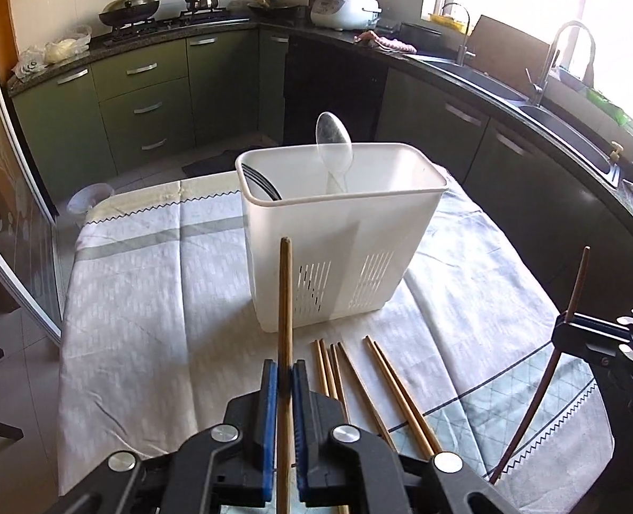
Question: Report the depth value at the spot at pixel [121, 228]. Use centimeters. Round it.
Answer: About 38 cm.

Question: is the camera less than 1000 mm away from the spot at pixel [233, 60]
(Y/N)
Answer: N.

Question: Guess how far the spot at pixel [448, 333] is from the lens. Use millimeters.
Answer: About 328 mm.

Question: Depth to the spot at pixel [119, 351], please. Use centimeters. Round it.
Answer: About 27 cm.

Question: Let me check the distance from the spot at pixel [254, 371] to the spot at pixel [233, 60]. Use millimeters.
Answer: About 1721 mm.

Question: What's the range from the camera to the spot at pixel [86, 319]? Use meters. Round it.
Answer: About 0.28 m.

